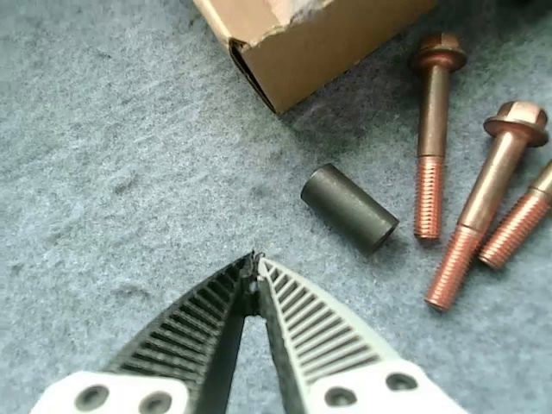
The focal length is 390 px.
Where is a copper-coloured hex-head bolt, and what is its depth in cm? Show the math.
Location: (440, 55)
Opposite edges: (415, 206), (442, 33)
Size in pixels = √((442 - 415)² + (206 - 33)²) = 175 px
Physical size ≈ 6.3 cm
Depth = focal length · physical size / size in pixels = 390 · 6.3 / 175 = 14.0 cm
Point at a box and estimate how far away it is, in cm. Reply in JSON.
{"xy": [288, 49], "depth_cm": 13.0}
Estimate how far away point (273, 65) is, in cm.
13.5
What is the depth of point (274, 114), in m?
0.169
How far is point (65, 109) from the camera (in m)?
0.203
